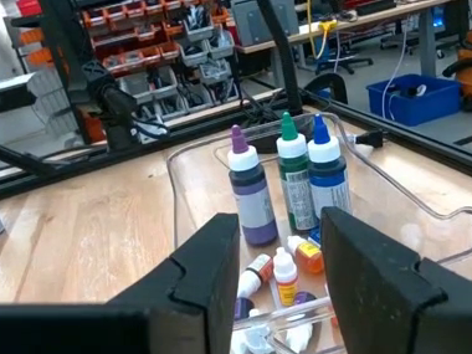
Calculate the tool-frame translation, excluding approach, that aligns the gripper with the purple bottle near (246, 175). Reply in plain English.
To center the purple bottle near (246, 175) on the tool axis, the gripper moves 0.6 centimetres to the left and 9.2 centimetres down.
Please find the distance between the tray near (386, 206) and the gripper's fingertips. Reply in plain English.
About 32.9 centimetres from the tray near (386, 206).
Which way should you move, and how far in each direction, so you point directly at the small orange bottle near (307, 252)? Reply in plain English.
It needs 4.5 centimetres to the right and 14.3 centimetres down.
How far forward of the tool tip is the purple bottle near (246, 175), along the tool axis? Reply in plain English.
Still 23.8 centimetres.
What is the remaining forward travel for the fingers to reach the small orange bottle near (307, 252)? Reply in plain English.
Something like 19.3 centimetres.
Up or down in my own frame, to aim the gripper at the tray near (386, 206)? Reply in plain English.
To aim directly at the tray near (386, 206), the end effector must shift, in its own frame, down.
